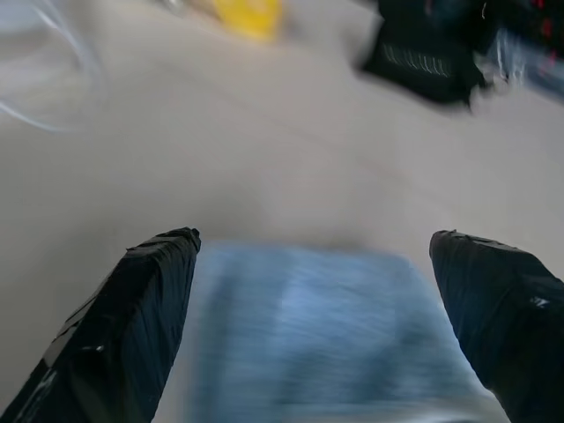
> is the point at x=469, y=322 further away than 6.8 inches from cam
no
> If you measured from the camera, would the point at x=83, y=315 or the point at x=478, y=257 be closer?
The point at x=83, y=315 and the point at x=478, y=257 differ in depth, and the closer of them is the point at x=83, y=315.
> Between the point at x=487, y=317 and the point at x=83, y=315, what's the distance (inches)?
Measured point to point, the point at x=487, y=317 and the point at x=83, y=315 are 3.2 inches apart.
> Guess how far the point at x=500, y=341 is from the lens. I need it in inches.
The camera sees the point at x=500, y=341 at a depth of 2.7 inches.
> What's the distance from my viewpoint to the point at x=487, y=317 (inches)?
Seen from the camera, the point at x=487, y=317 lies at a depth of 2.9 inches.
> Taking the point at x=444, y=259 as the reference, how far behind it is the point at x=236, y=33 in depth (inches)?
Compared with the point at x=444, y=259, the point at x=236, y=33 is farther from the lens by 11.0 inches.
